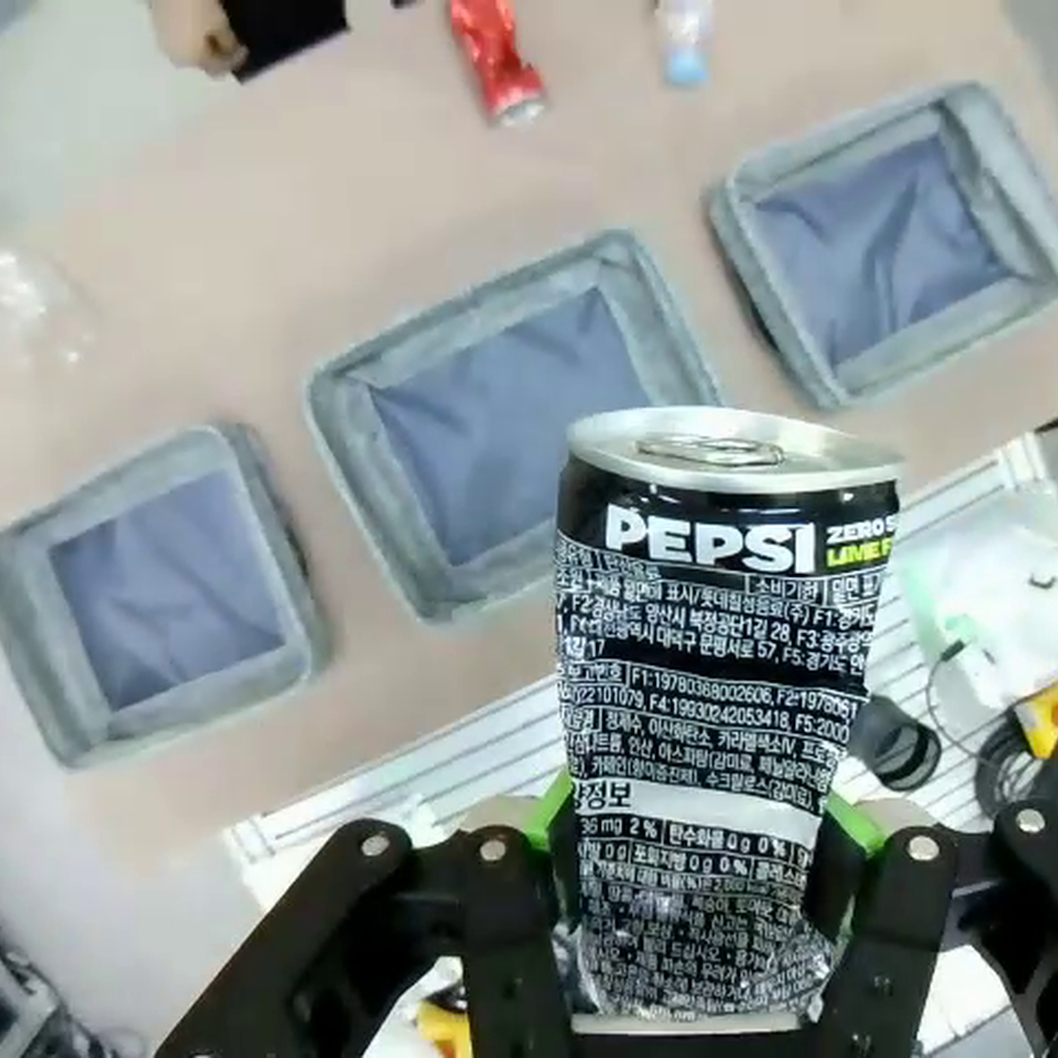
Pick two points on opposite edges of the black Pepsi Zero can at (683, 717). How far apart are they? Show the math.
Real span ~ 4.1 cm
Endpoints: (561, 708), (849, 731)
Span in the image = sqrt((849 - 561)**2 + (731 - 708)**2) = 289 px
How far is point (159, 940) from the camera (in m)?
1.548
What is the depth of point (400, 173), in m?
0.605
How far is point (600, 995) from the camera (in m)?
0.123
